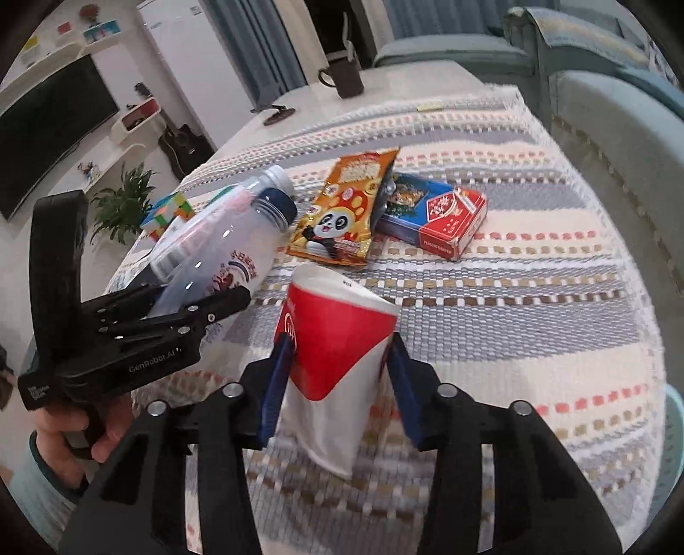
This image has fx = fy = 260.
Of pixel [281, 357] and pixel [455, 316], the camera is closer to pixel [281, 357].
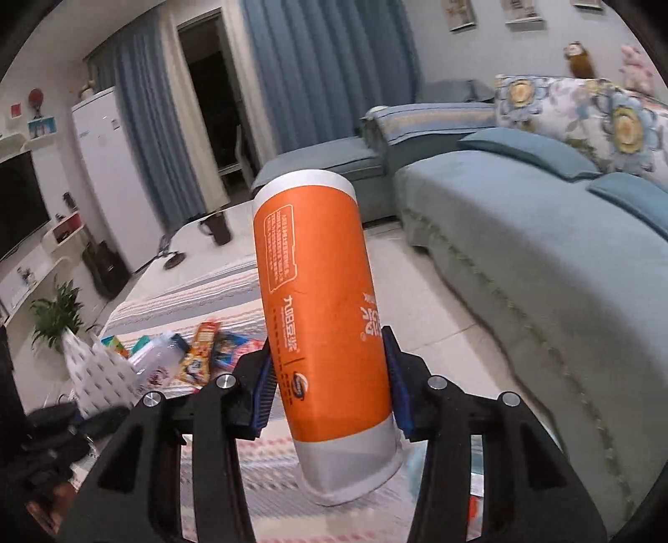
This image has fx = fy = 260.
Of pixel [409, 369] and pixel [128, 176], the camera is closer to pixel [409, 369].
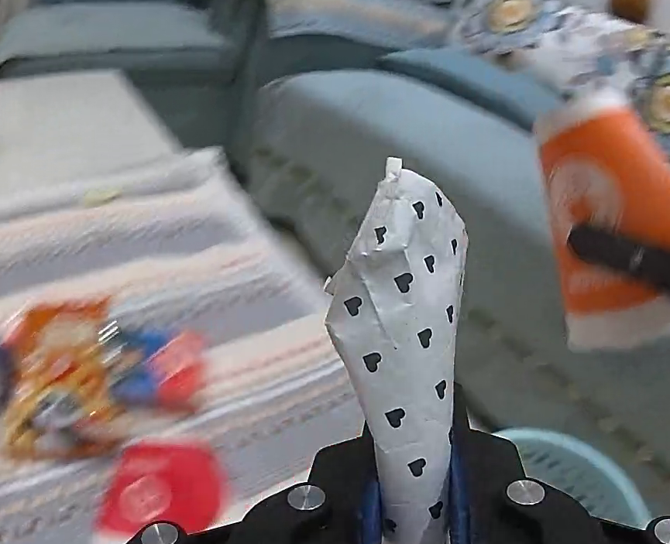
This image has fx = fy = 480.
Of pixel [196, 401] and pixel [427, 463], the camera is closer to pixel [427, 463].
